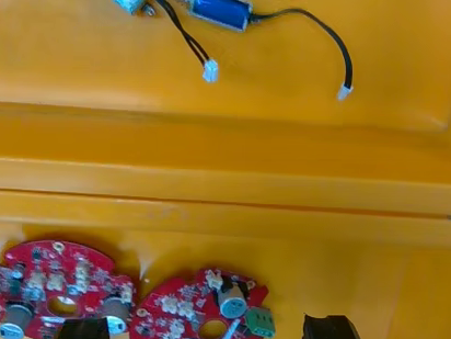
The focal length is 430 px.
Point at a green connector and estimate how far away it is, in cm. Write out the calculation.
Position in the image: (258, 321)
Endpoints: (246, 322), (273, 322)
Span in pixels = 273 − 246 = 27 px
Physical span ≈ 1.7 cm
Depth = focal length × physical span ÷ span in pixels = 430 × 1.7 ÷ 27 = 27.1 cm
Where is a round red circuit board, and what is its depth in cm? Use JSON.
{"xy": [170, 325], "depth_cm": 26.9}
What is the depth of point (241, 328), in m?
0.281
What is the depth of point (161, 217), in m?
0.190
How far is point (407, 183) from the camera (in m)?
0.188
